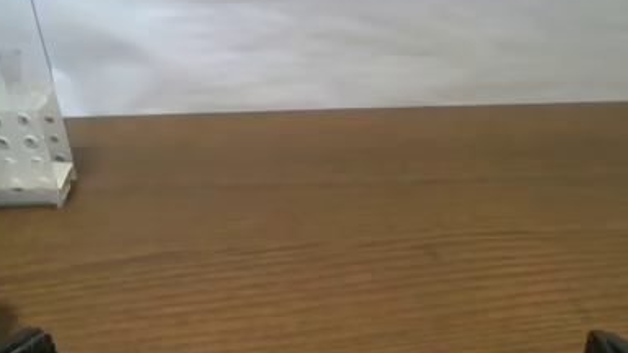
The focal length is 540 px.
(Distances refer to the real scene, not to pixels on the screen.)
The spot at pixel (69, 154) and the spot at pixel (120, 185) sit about 0.05 m from each other.
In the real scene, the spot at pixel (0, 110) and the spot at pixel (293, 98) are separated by 0.31 m, point to point.
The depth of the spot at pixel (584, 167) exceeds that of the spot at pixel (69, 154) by 0.07 m.
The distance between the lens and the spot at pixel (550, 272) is 0.39 m.
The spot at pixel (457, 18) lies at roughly 0.60 m from the camera.
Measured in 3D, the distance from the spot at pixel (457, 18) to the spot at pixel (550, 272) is 0.33 m.
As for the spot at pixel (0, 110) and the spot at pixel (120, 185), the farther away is the spot at pixel (120, 185).
